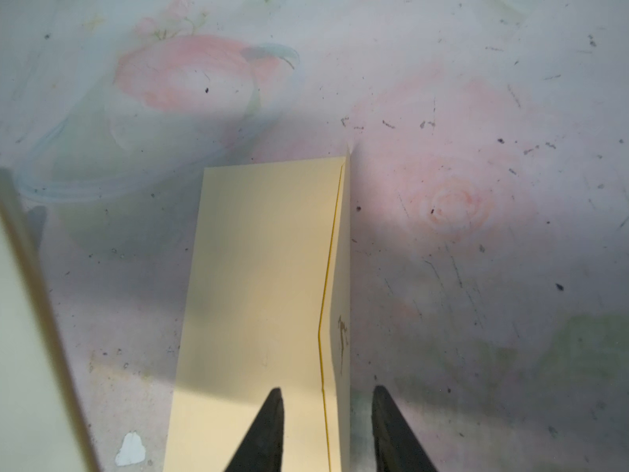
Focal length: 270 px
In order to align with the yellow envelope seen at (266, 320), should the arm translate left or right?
left

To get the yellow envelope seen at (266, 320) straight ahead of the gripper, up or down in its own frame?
down

